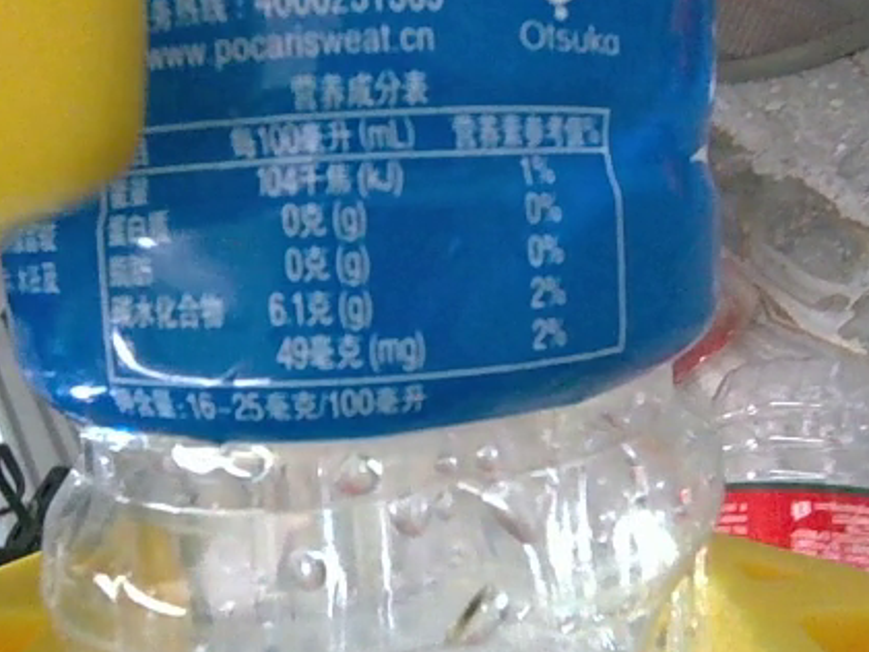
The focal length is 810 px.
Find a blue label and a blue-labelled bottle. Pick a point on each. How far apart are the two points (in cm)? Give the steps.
Blue label: pixel (411, 201), depth ≈ 6.1 cm
Blue-labelled bottle: pixel (389, 500), depth ≈ 6.7 cm
Difference across the image ≈ 2.5 cm
Depth difference = 6.7 − 6.1 = 0.6 cm
Total distance = √(difference across the image² + depth difference²) = √(2.5² + 0.6²) = 2.6 cm
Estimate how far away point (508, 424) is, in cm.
6.9
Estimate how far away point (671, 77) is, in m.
0.071
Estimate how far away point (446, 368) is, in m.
0.063
